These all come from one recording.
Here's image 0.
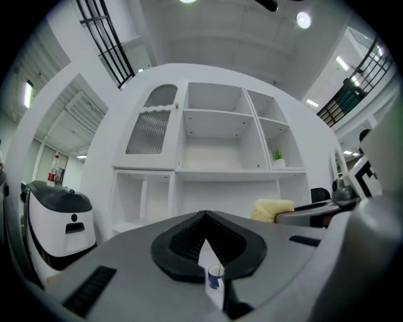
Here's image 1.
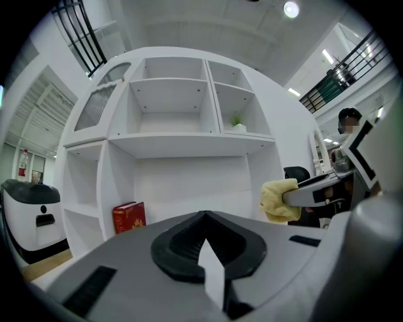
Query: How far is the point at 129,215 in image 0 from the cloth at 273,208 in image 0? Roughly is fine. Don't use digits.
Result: Fifty-nine centimetres.
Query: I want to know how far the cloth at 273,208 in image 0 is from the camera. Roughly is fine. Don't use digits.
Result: Thirteen centimetres.
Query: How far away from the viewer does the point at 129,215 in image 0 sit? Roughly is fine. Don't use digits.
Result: Thirty-eight centimetres.
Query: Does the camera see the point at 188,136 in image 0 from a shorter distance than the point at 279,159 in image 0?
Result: No.
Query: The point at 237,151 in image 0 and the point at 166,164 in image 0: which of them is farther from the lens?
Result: The point at 237,151 in image 0.
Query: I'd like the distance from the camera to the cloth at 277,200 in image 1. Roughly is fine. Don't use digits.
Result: Fourteen centimetres.
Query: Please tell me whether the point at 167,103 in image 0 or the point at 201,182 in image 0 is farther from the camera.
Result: The point at 201,182 in image 0.
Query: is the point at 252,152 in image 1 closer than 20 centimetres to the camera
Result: No.
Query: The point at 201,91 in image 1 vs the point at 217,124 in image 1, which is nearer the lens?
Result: The point at 217,124 in image 1.
